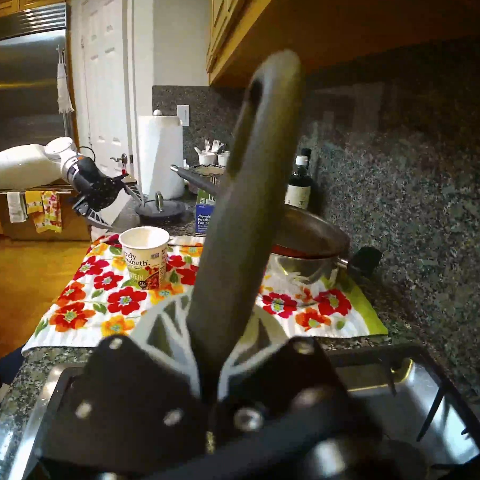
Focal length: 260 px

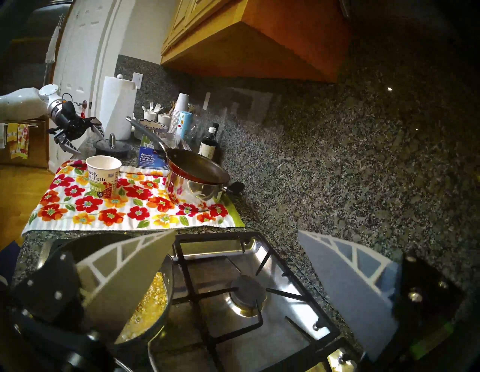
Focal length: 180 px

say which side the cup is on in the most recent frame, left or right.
left
